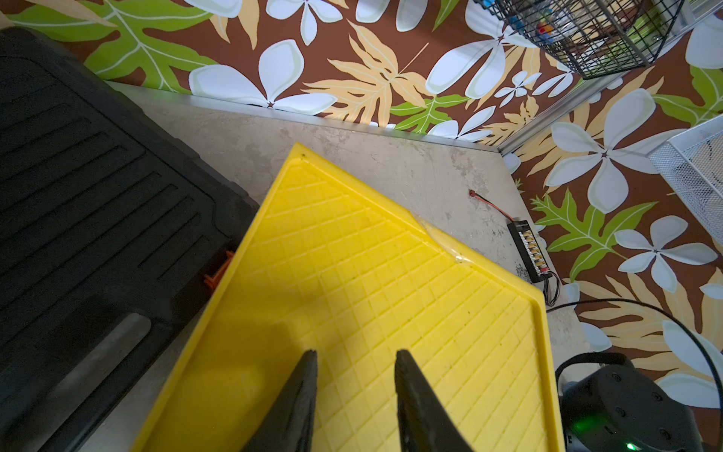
Is the gap between the camera and the spot at pixel [227, 192] smaller than 0.6 m? True or false? true
What's the z-distance of the spot at pixel [501, 277] from the camera in meters? Reply in plain English. Relative to the camera, the spot at pixel [501, 277] sits at a depth of 0.193 m.
Out of the spot at pixel [74, 355] and the spot at pixel [469, 204], which one is the farther away? Reply in plain English. From the camera's viewpoint, the farther of the spot at pixel [74, 355] and the spot at pixel [469, 204] is the spot at pixel [469, 204].
Of the two, the spot at pixel [134, 185] and the spot at pixel [481, 188], which is closest to the camera? Reply in plain English. Looking at the spot at pixel [134, 185] and the spot at pixel [481, 188], what sits nearer the lens is the spot at pixel [134, 185].
So how far away from us is the spot at pixel [364, 231] in this picture in meters? Reply in plain English. From where the picture was taken, the spot at pixel [364, 231] is about 0.162 m away.
